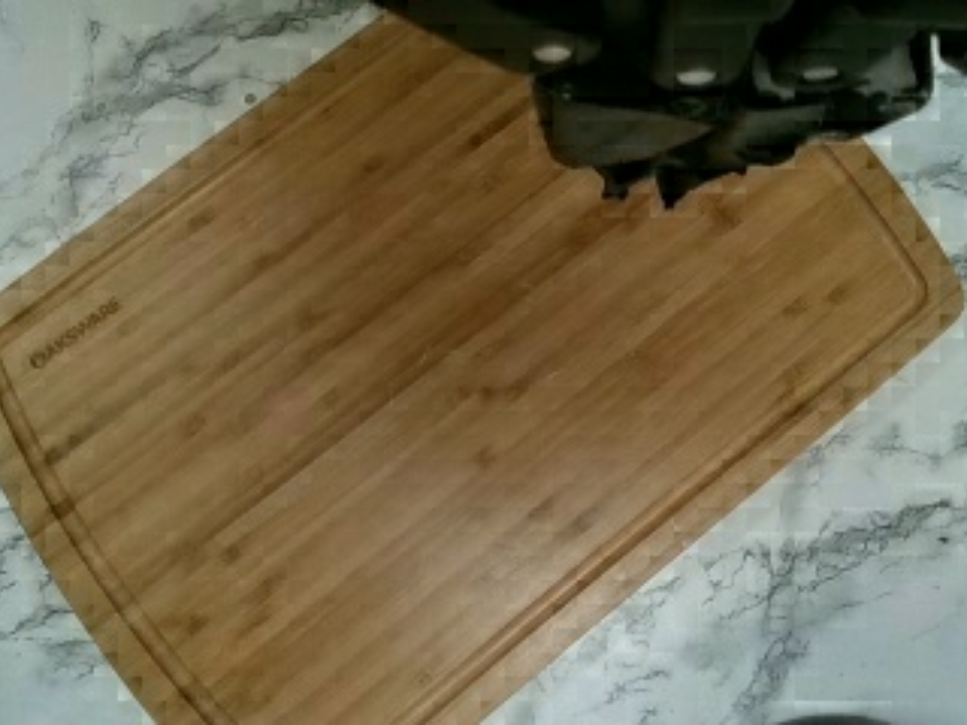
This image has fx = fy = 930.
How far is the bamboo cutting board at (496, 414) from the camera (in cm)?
44.9
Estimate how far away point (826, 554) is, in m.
0.428
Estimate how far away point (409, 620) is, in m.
0.414
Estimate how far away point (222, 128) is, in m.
0.468
